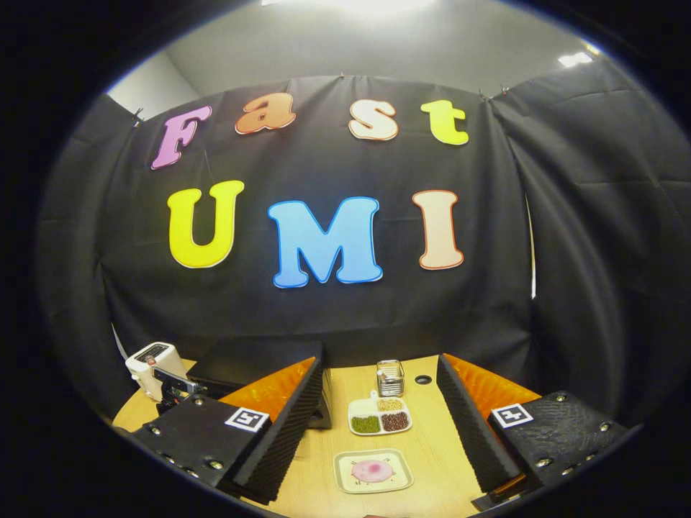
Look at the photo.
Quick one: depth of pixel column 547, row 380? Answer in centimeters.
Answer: About 53.2 cm
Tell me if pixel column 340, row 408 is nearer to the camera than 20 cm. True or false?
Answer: False
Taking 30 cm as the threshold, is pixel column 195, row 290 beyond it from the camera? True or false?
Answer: True
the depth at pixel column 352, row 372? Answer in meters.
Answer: About 0.698 m
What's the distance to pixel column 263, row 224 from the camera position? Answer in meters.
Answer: About 0.676 m
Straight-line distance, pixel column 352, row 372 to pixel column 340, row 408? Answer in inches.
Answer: About 7.8 in
